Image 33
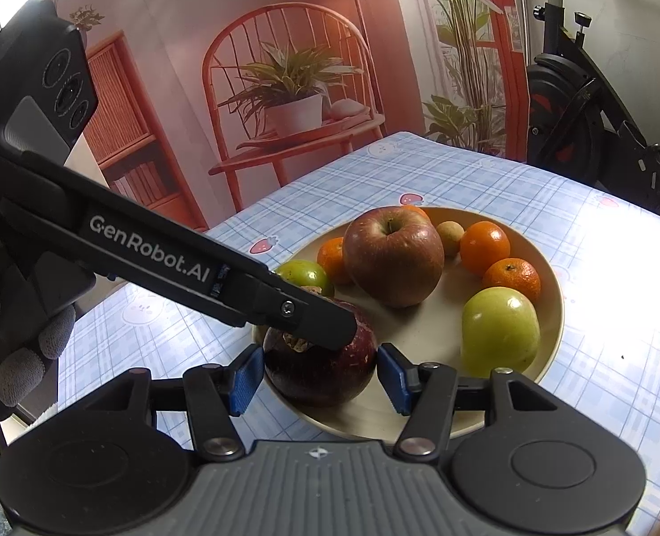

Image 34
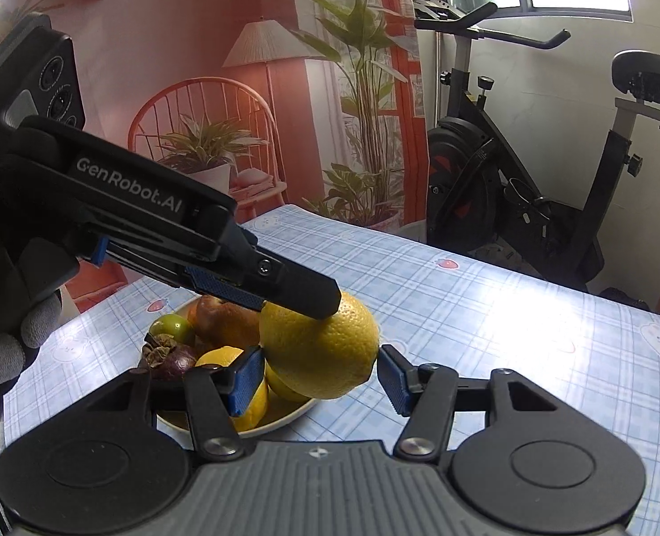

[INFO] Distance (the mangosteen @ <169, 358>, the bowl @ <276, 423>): 93 millimetres.
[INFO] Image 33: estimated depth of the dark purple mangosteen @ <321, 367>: 122 millimetres.
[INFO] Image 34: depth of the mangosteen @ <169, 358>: 221 millimetres.
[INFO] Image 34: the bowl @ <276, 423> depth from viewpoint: 199 millimetres.
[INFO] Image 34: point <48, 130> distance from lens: 63 millimetres.
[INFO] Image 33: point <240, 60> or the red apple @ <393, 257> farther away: Point <240, 60>.
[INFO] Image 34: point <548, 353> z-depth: 244 millimetres.
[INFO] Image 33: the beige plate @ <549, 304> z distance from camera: 163 millimetres.
